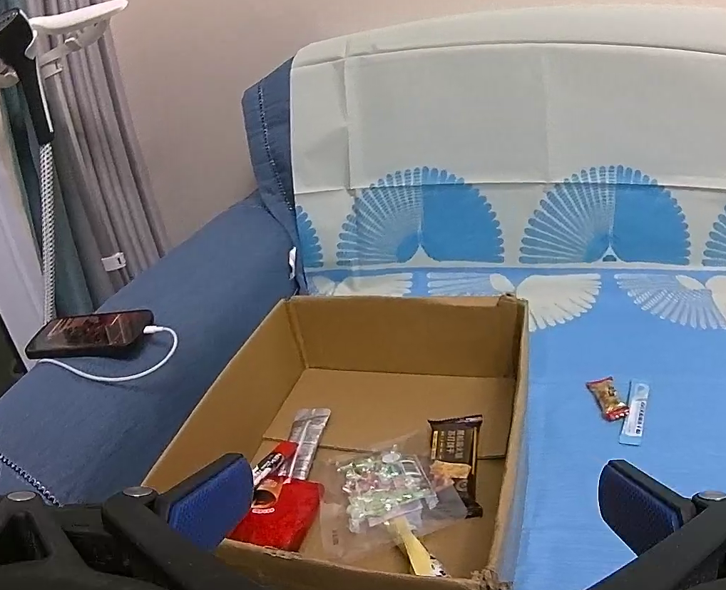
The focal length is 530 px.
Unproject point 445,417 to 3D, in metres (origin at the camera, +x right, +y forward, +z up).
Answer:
(0.086, 0.551, -0.130)

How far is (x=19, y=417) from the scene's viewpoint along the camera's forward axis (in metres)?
0.449

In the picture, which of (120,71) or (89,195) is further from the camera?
(120,71)

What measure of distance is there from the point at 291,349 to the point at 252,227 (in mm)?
289

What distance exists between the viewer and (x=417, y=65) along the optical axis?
0.776m

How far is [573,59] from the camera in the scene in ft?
2.293

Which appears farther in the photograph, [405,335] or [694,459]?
[405,335]

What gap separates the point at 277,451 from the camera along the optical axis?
1.722 feet

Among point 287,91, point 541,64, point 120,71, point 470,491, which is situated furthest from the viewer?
point 120,71

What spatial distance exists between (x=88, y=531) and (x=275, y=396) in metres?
0.529

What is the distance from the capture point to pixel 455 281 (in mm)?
843

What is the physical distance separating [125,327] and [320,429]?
0.246 metres

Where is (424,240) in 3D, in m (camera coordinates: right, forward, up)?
(0.098, 0.855, 0.089)

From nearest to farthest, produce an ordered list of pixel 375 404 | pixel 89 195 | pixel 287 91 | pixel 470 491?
pixel 470 491, pixel 375 404, pixel 287 91, pixel 89 195

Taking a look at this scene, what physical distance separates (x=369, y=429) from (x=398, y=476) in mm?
100

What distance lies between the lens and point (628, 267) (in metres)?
0.767

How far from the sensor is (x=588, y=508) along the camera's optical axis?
433 millimetres

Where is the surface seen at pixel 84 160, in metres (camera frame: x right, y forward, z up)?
(-0.594, 0.999, 0.289)

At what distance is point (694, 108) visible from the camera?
0.659 m

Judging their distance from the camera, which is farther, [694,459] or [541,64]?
[541,64]

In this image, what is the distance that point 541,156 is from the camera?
76.0 cm

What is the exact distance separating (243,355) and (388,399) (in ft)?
0.556

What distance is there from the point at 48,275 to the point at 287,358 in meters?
0.557
